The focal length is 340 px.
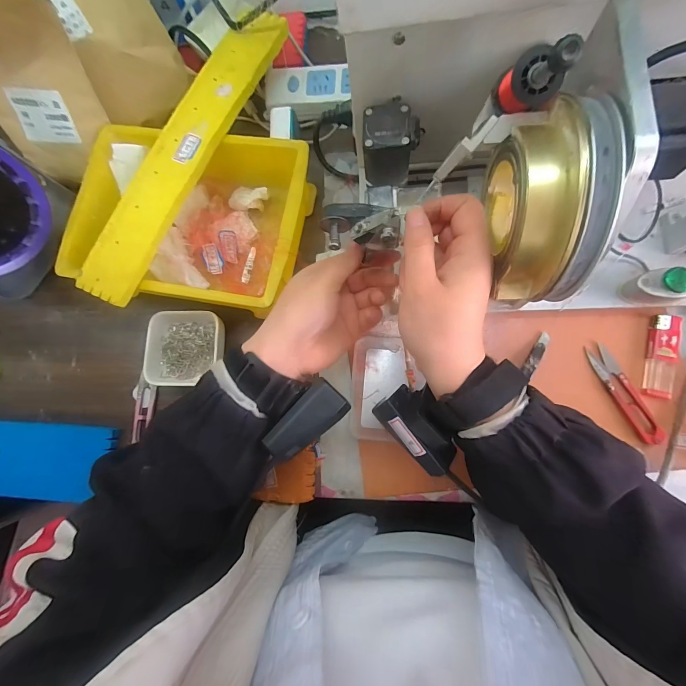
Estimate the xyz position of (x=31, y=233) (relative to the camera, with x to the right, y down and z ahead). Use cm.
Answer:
(-36.5, -12.8, 39.6)

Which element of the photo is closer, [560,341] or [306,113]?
[560,341]

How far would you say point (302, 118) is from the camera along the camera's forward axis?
0.412 m

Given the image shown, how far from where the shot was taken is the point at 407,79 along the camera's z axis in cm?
28.3

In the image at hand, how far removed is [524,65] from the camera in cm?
18.4

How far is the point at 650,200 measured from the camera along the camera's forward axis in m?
0.337

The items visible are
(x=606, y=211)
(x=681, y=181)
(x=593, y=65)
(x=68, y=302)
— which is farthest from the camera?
(x=68, y=302)

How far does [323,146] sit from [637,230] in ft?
1.171

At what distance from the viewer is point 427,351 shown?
230mm

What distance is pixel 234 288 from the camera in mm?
398

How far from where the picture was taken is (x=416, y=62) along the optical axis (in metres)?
0.269

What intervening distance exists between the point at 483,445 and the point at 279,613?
0.575 ft

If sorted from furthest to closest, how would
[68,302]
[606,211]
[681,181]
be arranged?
[68,302]
[681,181]
[606,211]

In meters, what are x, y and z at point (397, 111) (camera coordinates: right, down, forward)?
(0.048, -0.202, 0.295)

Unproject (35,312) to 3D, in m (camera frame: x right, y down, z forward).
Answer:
(-0.384, -0.038, 0.423)

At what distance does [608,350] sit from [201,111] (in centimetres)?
48.0

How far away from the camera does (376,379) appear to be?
14.34 inches

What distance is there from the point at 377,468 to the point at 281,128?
1.254 feet

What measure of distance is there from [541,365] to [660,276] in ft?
0.405

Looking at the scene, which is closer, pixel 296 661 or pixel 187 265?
pixel 296 661

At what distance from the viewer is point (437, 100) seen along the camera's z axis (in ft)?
0.996

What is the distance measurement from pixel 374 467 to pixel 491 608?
0.174 meters

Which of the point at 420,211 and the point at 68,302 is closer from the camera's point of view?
the point at 420,211
